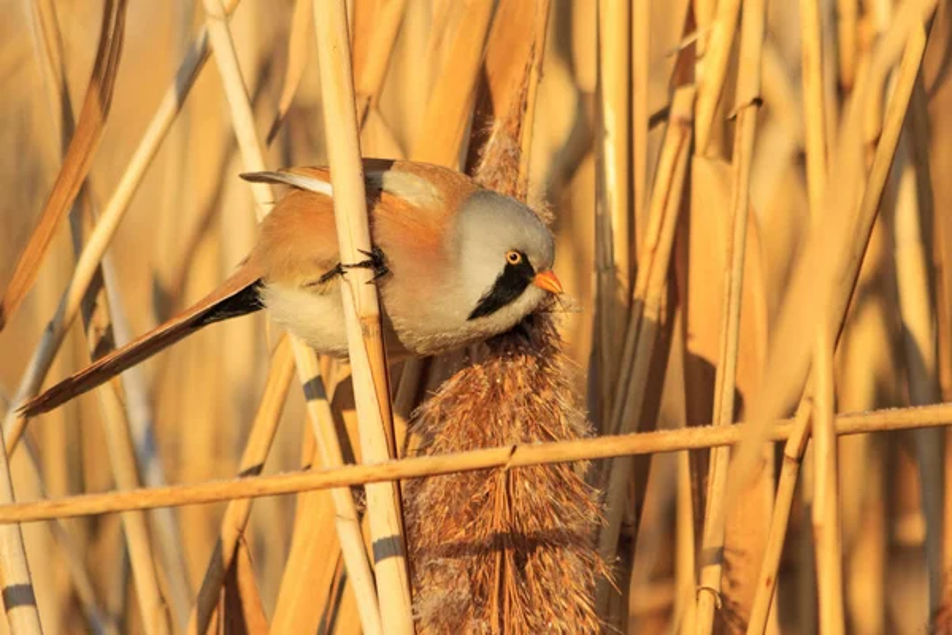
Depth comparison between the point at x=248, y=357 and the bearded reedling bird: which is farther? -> point at x=248, y=357
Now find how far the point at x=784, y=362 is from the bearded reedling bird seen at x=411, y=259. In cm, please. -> 18.8
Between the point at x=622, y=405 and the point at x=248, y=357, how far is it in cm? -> 16.2
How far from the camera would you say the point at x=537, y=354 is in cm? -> 37.4
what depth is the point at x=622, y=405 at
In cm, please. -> 38.9
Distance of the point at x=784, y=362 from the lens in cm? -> 21.4
